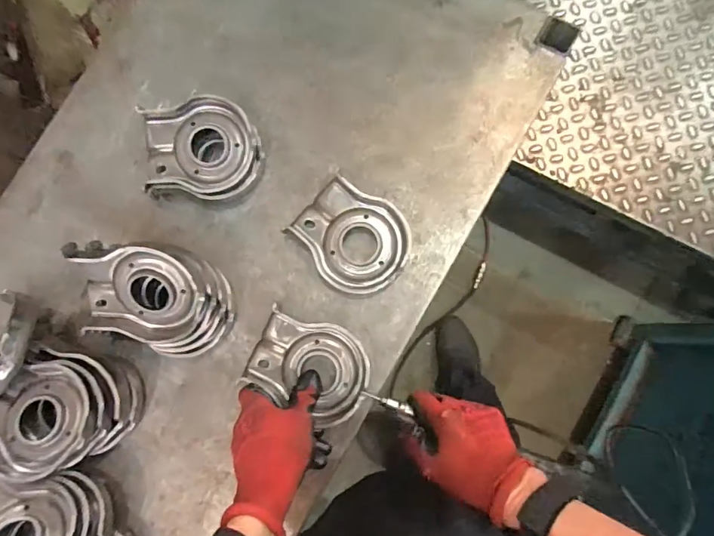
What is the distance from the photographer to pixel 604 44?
957 mm

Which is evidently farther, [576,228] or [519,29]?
[576,228]

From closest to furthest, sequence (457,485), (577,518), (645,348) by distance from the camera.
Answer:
1. (577,518)
2. (457,485)
3. (645,348)

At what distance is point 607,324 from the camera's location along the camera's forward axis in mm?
1127

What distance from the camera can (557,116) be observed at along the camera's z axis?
944mm

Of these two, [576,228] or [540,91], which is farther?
[576,228]

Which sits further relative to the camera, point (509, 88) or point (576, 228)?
point (576, 228)

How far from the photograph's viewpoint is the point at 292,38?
52.0 centimetres

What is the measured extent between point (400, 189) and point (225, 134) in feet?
0.66

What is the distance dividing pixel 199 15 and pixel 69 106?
0.20 m

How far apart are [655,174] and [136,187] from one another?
0.95 metres

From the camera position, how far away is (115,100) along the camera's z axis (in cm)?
54.7

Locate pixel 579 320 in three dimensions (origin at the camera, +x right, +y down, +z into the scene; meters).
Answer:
(0.549, 0.129, 1.114)

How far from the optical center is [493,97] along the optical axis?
0.50 metres

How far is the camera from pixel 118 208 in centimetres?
52.3

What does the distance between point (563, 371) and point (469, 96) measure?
86.7cm

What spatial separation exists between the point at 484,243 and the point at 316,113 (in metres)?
0.83

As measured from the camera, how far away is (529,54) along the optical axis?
50.3 centimetres

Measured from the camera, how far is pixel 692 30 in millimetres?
921

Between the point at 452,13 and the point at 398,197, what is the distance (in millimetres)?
222

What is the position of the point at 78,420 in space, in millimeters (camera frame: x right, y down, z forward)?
(-268, 148, 436)

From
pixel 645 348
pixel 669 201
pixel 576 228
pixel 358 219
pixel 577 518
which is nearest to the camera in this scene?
pixel 577 518

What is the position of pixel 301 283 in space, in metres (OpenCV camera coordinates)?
(-0.061, 0.017, 0.494)
